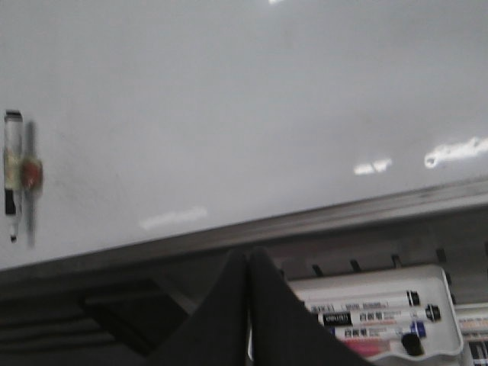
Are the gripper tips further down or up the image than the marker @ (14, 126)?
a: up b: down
b: down
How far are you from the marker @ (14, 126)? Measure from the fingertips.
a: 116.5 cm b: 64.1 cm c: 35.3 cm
c: 35.3 cm
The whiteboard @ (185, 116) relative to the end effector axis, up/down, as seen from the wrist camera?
up 0.6 cm
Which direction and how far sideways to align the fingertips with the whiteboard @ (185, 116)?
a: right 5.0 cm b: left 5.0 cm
b: left 5.0 cm
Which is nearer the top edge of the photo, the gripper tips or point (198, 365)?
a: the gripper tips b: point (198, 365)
a: the gripper tips
